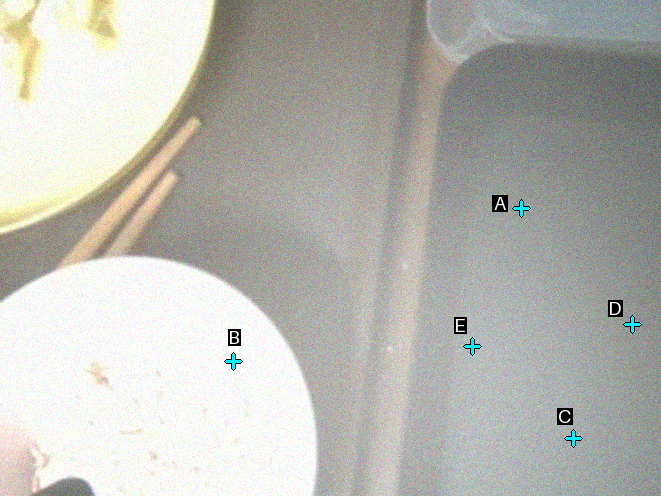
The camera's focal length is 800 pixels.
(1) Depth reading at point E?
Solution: 27.9 centimetres
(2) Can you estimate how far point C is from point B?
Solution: 11.8 centimetres
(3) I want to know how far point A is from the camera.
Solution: 28.7 centimetres
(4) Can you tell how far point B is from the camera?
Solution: 27.6 centimetres
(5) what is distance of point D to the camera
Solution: 26.9 centimetres
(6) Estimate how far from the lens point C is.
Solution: 26.5 centimetres
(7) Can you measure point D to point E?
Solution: 5.7 centimetres
